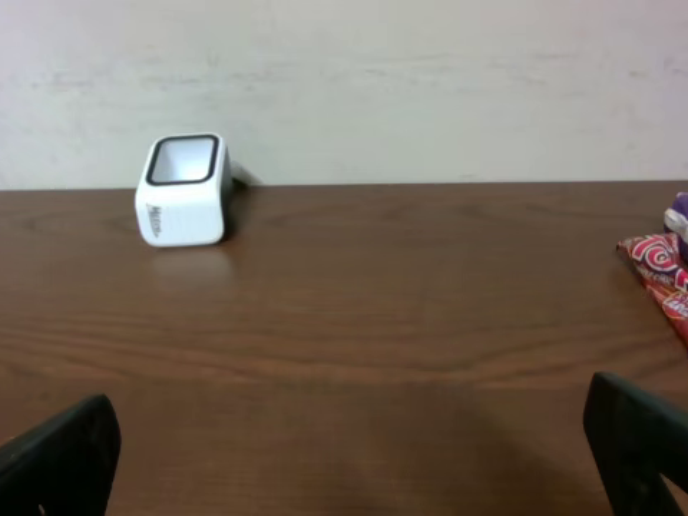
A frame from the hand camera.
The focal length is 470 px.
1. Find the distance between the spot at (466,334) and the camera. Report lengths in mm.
358 millimetres
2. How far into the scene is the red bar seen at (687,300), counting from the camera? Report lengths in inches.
13.9 inches
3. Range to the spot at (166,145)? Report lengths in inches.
20.5 inches
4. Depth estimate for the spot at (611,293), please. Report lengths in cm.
39.5 centimetres
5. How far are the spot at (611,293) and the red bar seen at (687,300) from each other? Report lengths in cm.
5.3 centimetres
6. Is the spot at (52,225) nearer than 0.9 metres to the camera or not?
Yes
